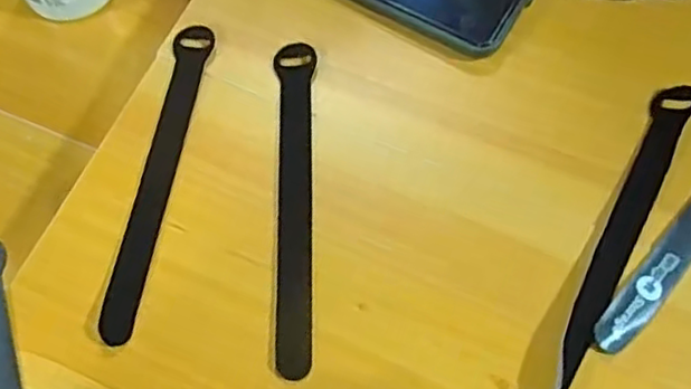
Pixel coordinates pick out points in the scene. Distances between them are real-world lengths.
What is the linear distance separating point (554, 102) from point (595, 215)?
2.96 inches

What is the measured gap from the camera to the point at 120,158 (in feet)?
1.359

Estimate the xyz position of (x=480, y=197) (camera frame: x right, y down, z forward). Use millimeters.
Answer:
(76, 2, 405)

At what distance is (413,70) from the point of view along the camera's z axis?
1.425 ft

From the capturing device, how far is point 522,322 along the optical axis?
0.375m

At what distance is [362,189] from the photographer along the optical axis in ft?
1.322

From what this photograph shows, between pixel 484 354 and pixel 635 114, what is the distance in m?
0.171

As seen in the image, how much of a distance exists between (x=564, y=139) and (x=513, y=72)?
2.05 inches

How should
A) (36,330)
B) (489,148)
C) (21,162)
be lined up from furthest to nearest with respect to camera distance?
(21,162) → (489,148) → (36,330)

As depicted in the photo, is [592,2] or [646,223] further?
[592,2]

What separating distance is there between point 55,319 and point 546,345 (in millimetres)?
258

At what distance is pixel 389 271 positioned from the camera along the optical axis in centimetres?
38.7

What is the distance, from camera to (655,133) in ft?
1.351

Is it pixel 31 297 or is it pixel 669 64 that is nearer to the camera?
pixel 31 297

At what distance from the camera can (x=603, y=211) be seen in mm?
397

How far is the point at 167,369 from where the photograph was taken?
36.7 cm

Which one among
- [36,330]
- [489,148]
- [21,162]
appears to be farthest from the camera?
[21,162]

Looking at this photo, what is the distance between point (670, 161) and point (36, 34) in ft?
1.426

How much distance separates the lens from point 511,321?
0.376 m

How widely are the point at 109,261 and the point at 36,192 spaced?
0.350 ft

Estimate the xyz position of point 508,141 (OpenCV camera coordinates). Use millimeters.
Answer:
(95, -31, 420)

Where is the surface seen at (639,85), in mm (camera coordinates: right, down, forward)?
(175, -65, 430)

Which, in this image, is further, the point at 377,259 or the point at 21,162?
the point at 21,162
